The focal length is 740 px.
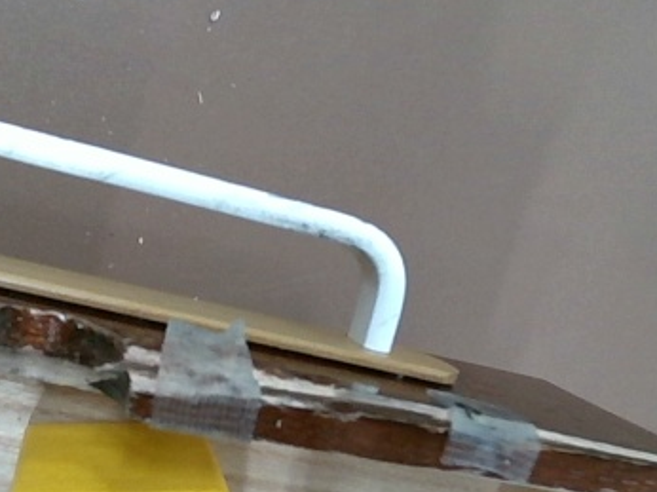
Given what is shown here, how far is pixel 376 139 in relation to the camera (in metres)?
0.33

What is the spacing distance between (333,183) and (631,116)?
0.480 ft

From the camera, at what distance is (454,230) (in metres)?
0.35

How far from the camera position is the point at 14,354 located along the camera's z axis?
0.14 m

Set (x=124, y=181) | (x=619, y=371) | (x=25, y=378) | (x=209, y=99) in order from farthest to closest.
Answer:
(x=619, y=371) > (x=209, y=99) > (x=25, y=378) > (x=124, y=181)

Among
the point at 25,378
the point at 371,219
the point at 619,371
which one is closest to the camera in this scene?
the point at 25,378

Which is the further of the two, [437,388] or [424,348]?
[424,348]

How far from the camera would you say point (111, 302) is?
152mm

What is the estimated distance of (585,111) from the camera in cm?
36.1

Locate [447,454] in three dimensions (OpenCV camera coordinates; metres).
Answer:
(0.024, 0.042, 0.149)

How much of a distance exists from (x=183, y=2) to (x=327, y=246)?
0.12m

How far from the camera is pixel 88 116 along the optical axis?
293 millimetres

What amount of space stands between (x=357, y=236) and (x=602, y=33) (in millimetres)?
233

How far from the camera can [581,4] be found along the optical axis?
351 millimetres

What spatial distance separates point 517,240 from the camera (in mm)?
363

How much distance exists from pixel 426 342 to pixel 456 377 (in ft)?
0.52

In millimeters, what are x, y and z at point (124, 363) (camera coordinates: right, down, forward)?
(-39, 23, 137)

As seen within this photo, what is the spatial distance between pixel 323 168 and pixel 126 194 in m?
0.09

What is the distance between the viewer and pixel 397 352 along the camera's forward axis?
189 mm

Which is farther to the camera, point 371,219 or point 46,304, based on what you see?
point 371,219

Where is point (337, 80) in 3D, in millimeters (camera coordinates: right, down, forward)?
(3, -69, 322)

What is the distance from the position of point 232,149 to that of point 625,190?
0.629ft

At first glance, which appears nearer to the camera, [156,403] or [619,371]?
[156,403]
